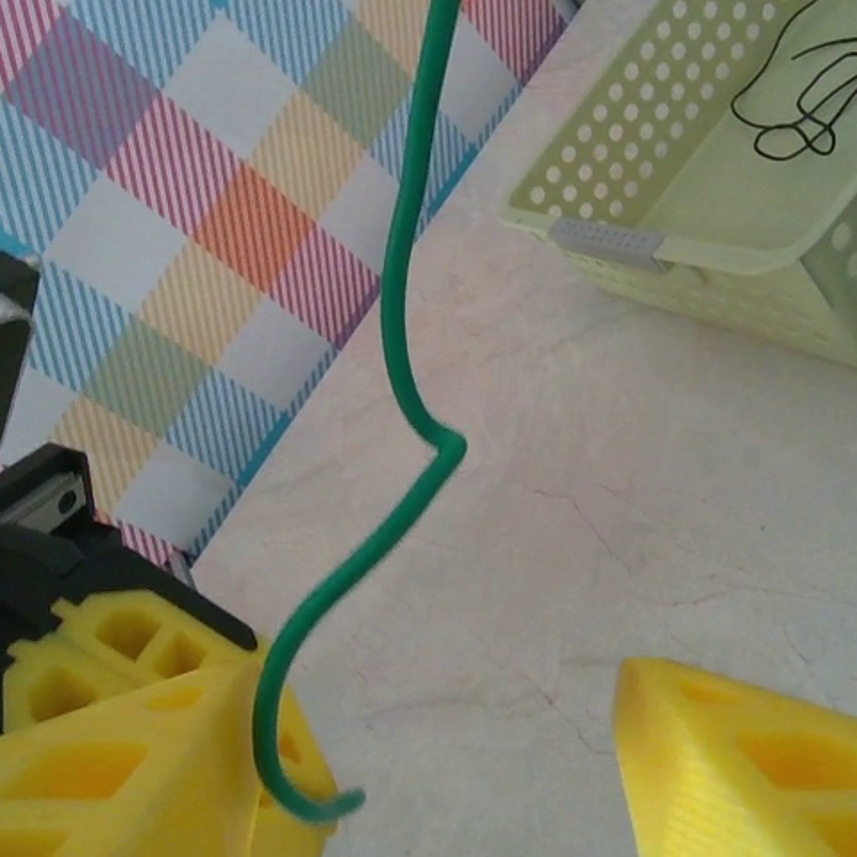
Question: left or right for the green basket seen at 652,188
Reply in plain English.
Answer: In the photo, the green basket seen at 652,188 is found to the right of the gripper.

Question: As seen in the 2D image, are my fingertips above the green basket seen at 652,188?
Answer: No.

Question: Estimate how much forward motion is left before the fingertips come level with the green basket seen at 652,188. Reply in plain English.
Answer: The approach-axis offset between the TCP and the green basket seen at 652,188 is 15.1in.

